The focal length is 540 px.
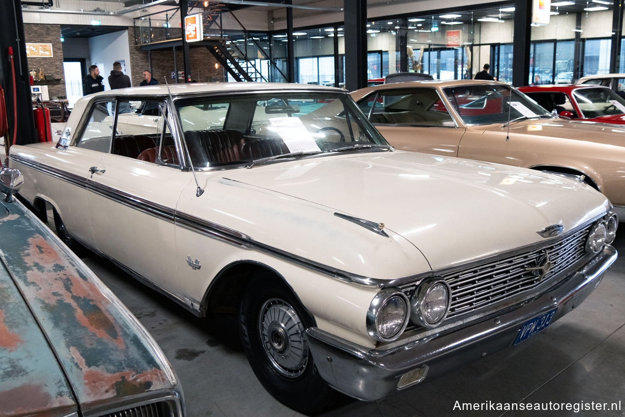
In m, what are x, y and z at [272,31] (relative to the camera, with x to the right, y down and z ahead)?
(-1.88, -8.37, 25.47)

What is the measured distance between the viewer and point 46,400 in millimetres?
1134

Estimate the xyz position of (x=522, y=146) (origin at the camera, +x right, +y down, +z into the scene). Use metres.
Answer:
(1.90, -0.56, 4.87)

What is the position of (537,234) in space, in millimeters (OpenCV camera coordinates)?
(973, 113, 2322)

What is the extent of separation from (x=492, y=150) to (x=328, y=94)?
2.09 meters

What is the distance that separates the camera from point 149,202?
299cm

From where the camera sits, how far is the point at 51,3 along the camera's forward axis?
898 cm

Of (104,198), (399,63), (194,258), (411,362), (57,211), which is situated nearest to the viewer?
(411,362)

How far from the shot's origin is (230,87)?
3.34m

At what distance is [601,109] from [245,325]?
22.6 ft

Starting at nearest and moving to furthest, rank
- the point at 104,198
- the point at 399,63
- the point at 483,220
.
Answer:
1. the point at 483,220
2. the point at 104,198
3. the point at 399,63

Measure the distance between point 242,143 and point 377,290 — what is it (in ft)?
5.62

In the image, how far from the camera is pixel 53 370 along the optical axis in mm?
1230

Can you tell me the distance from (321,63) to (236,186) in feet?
69.8

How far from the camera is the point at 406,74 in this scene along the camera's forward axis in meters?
10.1

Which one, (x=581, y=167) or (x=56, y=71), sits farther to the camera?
(x=56, y=71)

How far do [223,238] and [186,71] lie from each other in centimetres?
1801

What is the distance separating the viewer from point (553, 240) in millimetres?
2383

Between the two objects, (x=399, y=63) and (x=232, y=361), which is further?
(x=399, y=63)

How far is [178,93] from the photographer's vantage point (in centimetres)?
313

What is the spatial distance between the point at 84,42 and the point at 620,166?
28.5 metres

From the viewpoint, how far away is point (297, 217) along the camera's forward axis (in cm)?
226

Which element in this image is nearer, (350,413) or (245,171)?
(350,413)
